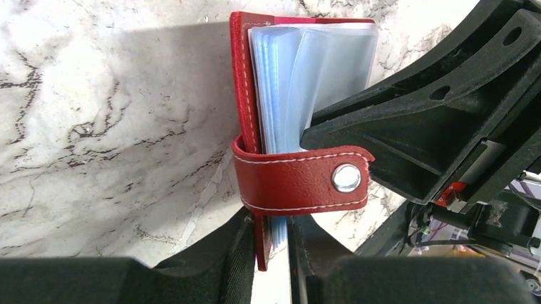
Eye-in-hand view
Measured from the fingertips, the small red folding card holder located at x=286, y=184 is 5 centimeters away.
